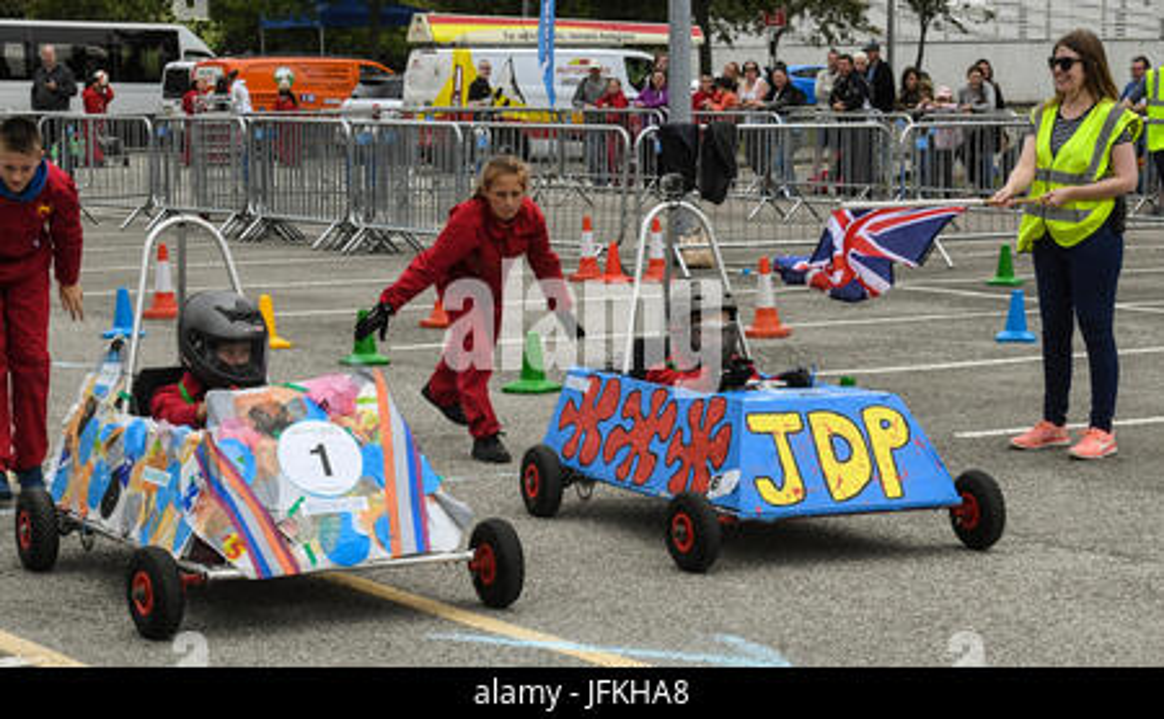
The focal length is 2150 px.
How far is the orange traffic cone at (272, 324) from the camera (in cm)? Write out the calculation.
Endpoints: (260, 294), (284, 349)
True span ~ 39.7 cm
Apparent span = sqrt((284 - 260)**2 + (349 - 294)**2) = 60 px
Depth = focal length * true span / apparent span = 2150 * 39.7 / 60 = 1422.6 cm
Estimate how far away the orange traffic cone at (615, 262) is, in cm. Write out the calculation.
Endpoints: (611, 242), (626, 282)
True span ~ 36.3 cm
Apparent span = sqrt((626 - 611)**2 + (282 - 242)**2) = 43 px
Depth = focal length * true span / apparent span = 2150 * 36.3 / 43 = 1815.0 cm
